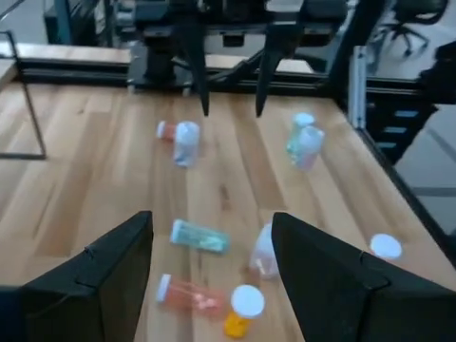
Operator: Find the true width of the round white cap @ [248, 298]. [inches] Just the number.
Robot: 1.1
Operator: the depth at the round white cap @ [248, 298], in inches? Just the number.
Robot: 9.8
Operator: Give me the depth of the white bottle cap @ [165, 279]. [inches] Just the number.
Robot: 12.2
